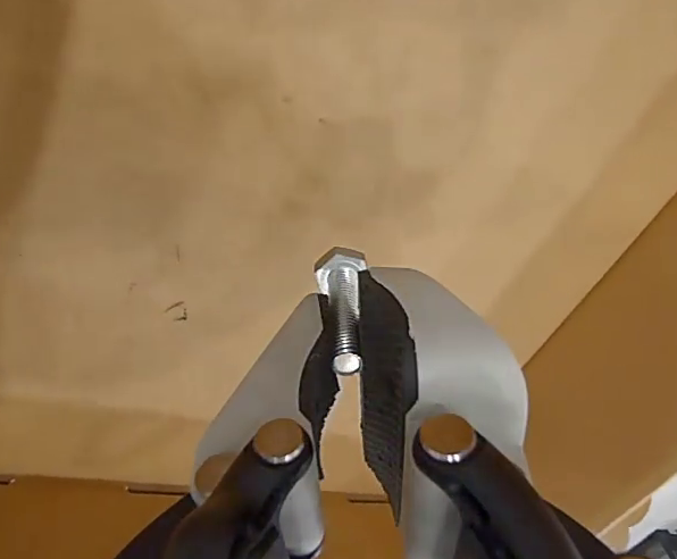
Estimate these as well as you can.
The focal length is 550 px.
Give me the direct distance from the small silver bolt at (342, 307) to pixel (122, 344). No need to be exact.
8 centimetres

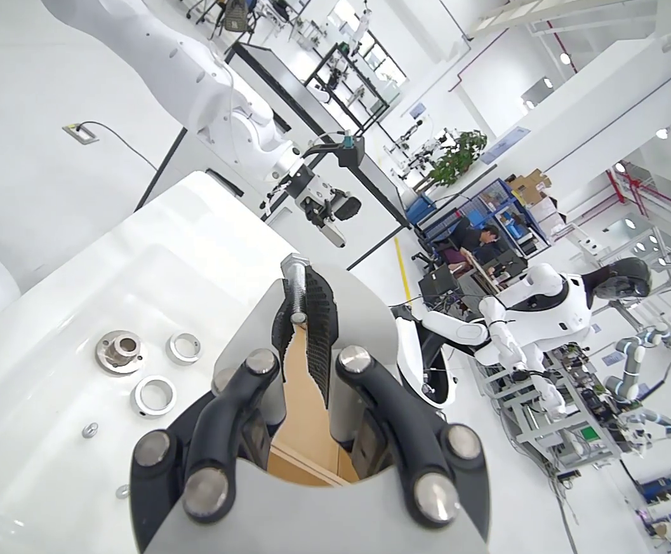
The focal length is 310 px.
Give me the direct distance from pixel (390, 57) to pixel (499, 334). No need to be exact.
585 centimetres

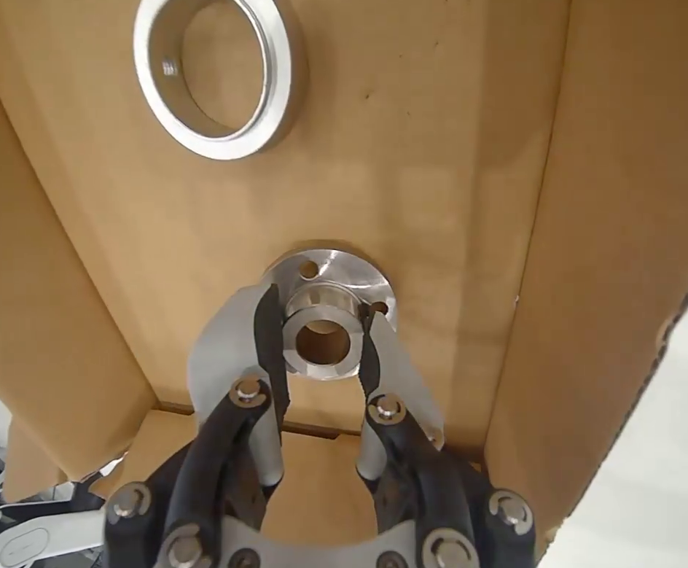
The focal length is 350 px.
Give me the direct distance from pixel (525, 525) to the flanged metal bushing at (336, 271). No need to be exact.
9 centimetres

